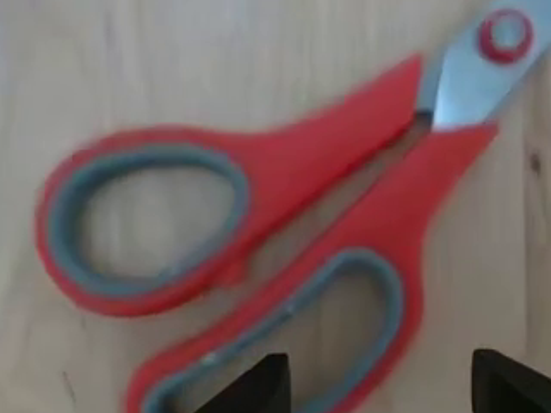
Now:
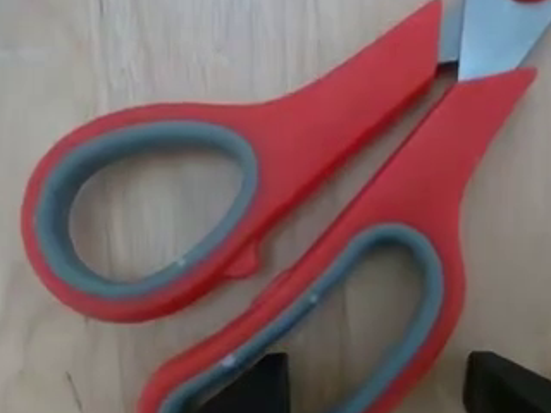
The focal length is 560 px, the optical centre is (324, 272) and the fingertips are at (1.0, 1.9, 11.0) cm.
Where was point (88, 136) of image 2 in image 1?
[97, 153]
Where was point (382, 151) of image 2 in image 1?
[361, 183]
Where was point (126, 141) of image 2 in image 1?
[132, 159]
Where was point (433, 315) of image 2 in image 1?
[392, 332]
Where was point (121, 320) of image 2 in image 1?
[119, 316]
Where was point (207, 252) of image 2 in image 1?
[199, 261]
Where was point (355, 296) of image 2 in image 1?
[327, 310]
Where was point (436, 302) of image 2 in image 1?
[396, 320]
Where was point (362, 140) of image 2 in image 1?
[343, 173]
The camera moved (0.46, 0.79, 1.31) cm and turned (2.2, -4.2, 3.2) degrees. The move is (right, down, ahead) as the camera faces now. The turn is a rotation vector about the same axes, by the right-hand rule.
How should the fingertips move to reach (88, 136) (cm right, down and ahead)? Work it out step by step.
Same point in image 1: (97, 153)
Lens distortion: small
Corrected for the turn = (97, 153) rotated by (-2.2, 4.2, -3.2) degrees = (139, 189)
Parallax in y = 189 - 136 = 53 px
Pixels from centre = 189 - 272 = -83 px
Depth = (focal length * move down - pixels from centre * move ahead) / parallax = (560 * 0.79 - (-83) * 1.31) / 53 = (442.4 - (-108.73)) / 53 = 551.13 / 53 = 10.4 cm
Right of the camera = (x - centre x) * depth / focal length = (88 - 324) * 10.4 / 560 = -4.4 cm
Down from the camera = (y - centre y) * depth / focal length = (136 - 272) * 10.4 / 560 = -2.5 cm
Offset = (right, down, depth) - fingertips = (-4.4, -2.5, 10.4) - (1.0, 1.9, 11.0) = (-5.4, -4.4, -0.6) cm
Between the fingers? no
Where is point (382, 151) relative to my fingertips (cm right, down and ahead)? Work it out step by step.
Same point in image 1: (361, 183)
Lens distortion: small
Corrected for the turn = (361, 183) rotated by (-2.2, 4.2, -3.2) degrees = (398, 201)
Parallax in y = 201 - 151 = 50 px
Pixels from centre = 201 - 272 = -71 px
Depth = (focal length * move down - pixels from centre * move ahead) / parallax = (560 * 0.79 - (-71) * 1.31) / 50 = (442.4 - (-93.01)) / 50 = 535.41 / 50 = 10.7 cm
Right of the camera = (x - centre x) * depth / focal length = (382 - 324) * 10.7 / 560 = 1.1 cm
Down from the camera = (y - centre y) * depth / focal length = (151 - 272) * 10.7 / 560 = -2.3 cm
Offset = (right, down, depth) - fingertips = (1.1, -2.3, 10.7) - (1.0, 1.9, 11.0) = (0.1, -4.2, -0.3) cm
Between the fingers? no
